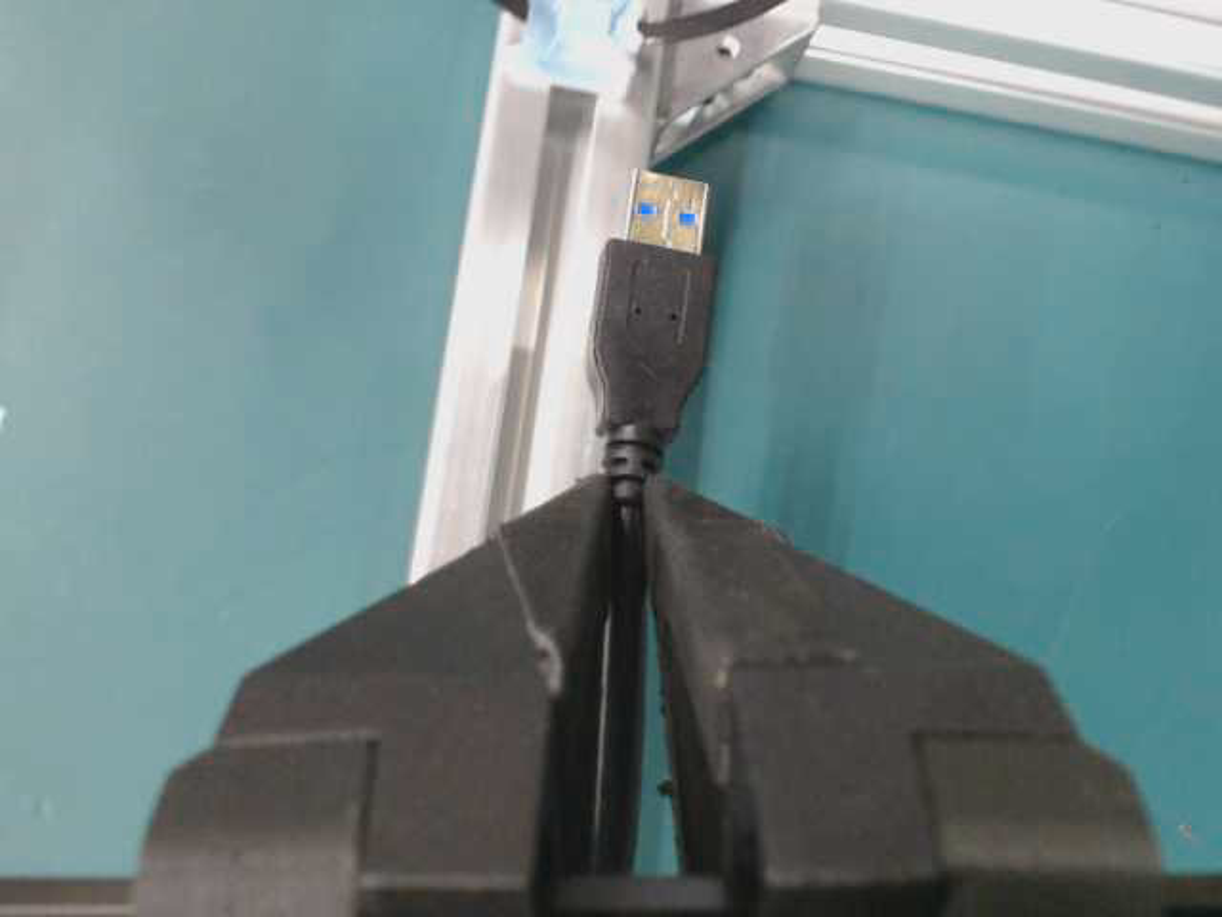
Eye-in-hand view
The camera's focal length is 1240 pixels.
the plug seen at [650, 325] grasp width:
1.5 centimetres
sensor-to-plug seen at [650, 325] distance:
16.3 centimetres
